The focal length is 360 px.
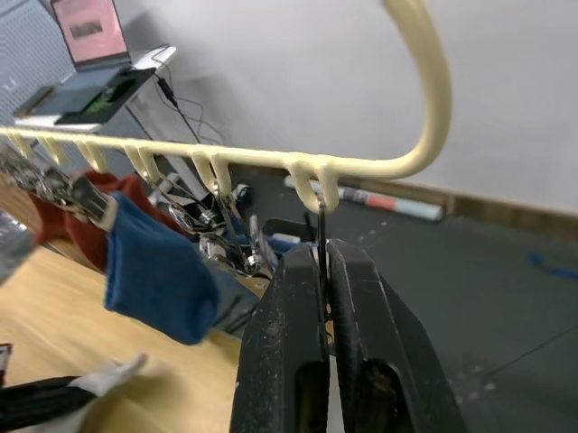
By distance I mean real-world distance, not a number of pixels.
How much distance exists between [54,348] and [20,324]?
0.10 m

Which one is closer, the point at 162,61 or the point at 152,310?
the point at 152,310

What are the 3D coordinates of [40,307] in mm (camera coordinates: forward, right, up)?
(491, -357, -135)

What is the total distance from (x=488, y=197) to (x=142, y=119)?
1.10 metres

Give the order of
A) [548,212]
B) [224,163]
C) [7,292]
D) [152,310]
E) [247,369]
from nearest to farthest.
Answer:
[247,369] < [224,163] < [152,310] < [7,292] < [548,212]

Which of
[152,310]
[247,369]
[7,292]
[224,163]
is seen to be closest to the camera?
[247,369]

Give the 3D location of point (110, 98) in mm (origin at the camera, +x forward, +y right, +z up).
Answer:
(1015, -527, 332)

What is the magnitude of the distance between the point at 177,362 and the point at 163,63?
0.97 metres

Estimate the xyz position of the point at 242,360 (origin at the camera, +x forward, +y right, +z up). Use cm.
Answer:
(6.5, -0.9, -2.8)

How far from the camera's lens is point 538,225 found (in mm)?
994

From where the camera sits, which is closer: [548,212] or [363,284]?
[363,284]

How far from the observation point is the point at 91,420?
34.3 cm

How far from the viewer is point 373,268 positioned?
3.10 inches

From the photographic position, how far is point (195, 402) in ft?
1.06

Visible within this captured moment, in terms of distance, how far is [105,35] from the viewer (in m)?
1.17

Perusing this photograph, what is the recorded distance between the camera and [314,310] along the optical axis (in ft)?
0.22

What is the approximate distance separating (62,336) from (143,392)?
0.17 m

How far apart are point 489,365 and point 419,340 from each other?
968mm

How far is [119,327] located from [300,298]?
0.42 meters

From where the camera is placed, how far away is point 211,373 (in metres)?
0.34

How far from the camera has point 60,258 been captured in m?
0.55

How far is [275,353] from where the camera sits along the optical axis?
0.195ft

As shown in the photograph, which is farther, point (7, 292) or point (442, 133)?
point (7, 292)
